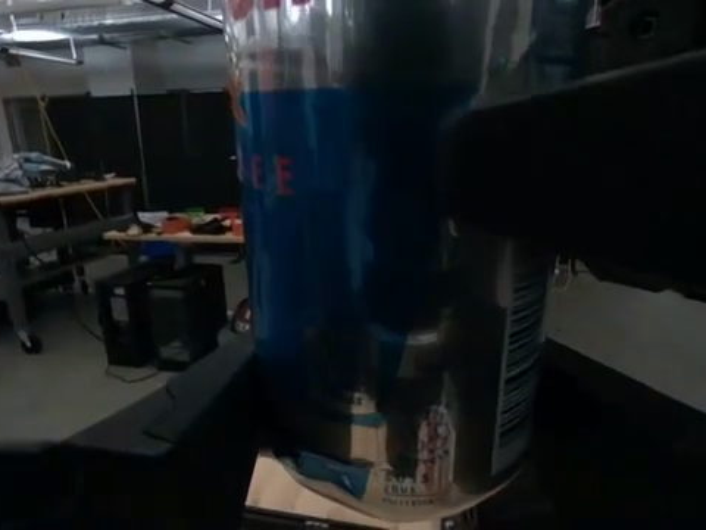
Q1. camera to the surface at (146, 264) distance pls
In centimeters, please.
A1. About 299.9 centimeters from the camera.

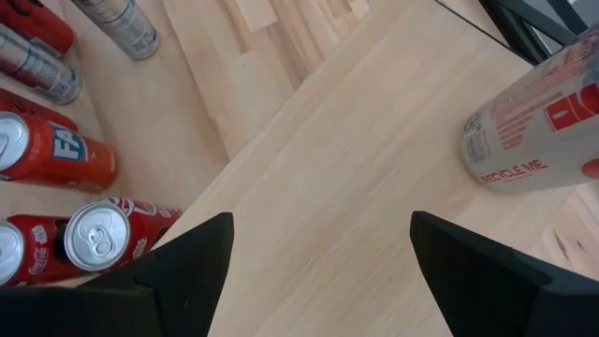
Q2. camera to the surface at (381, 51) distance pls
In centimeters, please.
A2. About 23.4 centimeters from the camera.

